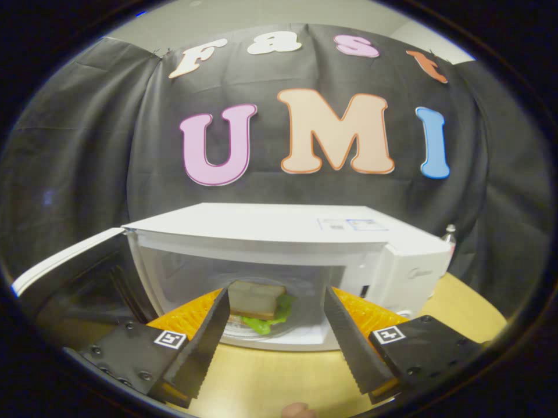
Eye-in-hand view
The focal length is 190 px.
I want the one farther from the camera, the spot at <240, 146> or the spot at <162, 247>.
The spot at <240, 146>.
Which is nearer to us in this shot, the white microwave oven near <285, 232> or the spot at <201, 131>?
The white microwave oven near <285, 232>.
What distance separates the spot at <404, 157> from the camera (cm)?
~49 centimetres.
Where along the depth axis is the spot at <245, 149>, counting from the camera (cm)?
~55 centimetres.
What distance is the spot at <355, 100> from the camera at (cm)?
~48 centimetres.
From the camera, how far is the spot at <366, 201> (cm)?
~53 centimetres.
